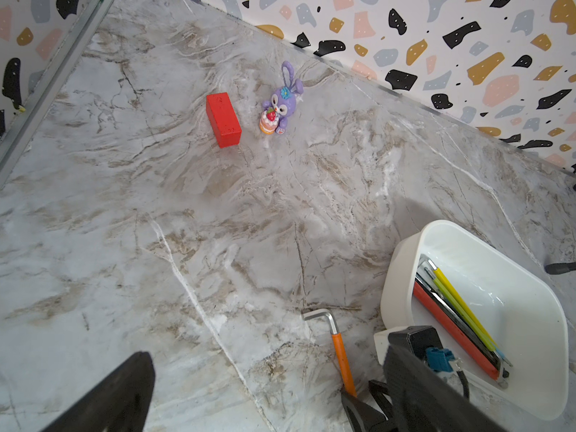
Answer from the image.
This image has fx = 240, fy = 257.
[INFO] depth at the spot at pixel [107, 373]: 218 mm.
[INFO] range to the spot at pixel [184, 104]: 326 mm.
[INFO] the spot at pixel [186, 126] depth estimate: 319 mm.
